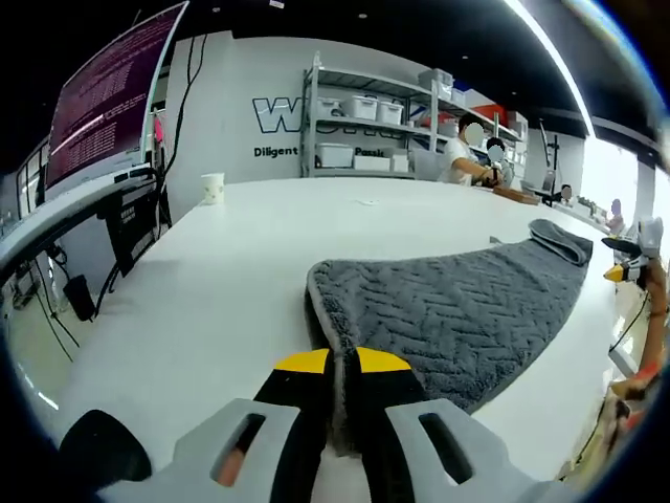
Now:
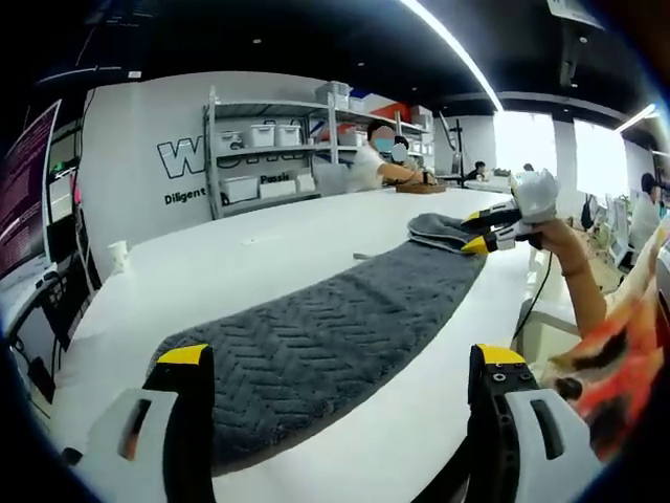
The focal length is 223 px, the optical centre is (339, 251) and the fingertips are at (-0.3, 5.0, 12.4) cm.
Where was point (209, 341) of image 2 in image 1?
[384, 282]
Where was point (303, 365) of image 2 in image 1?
[493, 318]
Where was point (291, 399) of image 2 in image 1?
[495, 347]
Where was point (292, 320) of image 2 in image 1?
[467, 277]
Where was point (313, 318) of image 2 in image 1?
[485, 280]
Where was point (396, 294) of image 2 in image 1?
[540, 278]
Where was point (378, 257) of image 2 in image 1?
[510, 245]
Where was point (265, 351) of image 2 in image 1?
[455, 301]
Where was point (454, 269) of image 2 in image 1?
[572, 273]
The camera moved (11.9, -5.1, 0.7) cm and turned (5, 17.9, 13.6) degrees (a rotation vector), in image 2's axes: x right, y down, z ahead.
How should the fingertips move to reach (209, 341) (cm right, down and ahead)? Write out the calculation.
In image 1: (384, 282)
Lens distortion: too large to triangulate
Depth by eye ≈ 18.6 cm
Right of the camera ≈ -13.4 cm
Down from the camera ≈ 9.3 cm
From the fingertips = (right, down, depth) - fingertips = (-13.4, 9.3, 18.6) - (-0.3, 5.0, 12.4) = (-13.1, 4.3, 6.2) cm
Between the fingers? no
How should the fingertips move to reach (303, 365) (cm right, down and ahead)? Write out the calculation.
In image 1: (493, 318)
Lens distortion: too large to triangulate
Depth by eye ≈ 16.4 cm
Right of the camera ≈ -3.0 cm
Down from the camera ≈ 9.4 cm
From the fingertips = (right, down, depth) - fingertips = (-3.0, 9.4, 16.4) - (-0.3, 5.0, 12.4) = (-2.7, 4.4, 4.0) cm
Between the fingers? no
